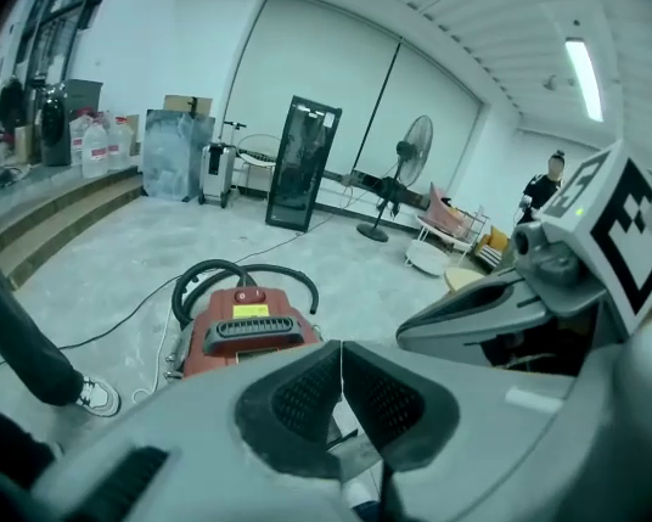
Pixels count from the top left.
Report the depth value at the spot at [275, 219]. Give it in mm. Estimated at 1592 millimetres.
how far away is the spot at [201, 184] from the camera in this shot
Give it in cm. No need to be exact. Roughly 144 centimetres from the viewpoint.
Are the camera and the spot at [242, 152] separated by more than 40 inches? yep
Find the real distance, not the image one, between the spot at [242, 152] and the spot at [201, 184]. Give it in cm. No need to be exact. Close to 85 centimetres.
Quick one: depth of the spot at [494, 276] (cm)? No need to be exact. 12 centimetres, roughly.
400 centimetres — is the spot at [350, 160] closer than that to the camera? yep
